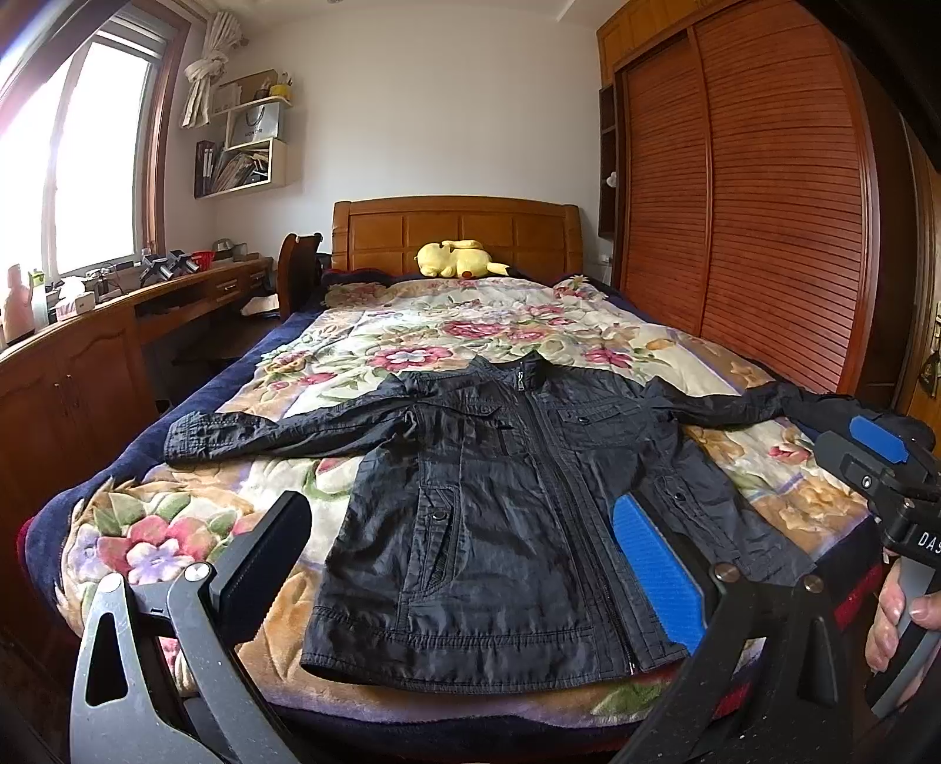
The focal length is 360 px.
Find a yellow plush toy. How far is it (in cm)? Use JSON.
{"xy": [465, 258], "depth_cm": 173.0}
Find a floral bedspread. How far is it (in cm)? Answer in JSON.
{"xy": [370, 348], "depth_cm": 94.7}
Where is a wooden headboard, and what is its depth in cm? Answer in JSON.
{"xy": [537, 237], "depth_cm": 188.2}
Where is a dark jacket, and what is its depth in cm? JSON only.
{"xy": [478, 569], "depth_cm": 29.4}
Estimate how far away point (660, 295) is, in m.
1.358
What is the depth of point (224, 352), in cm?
117.4
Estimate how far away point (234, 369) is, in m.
0.770
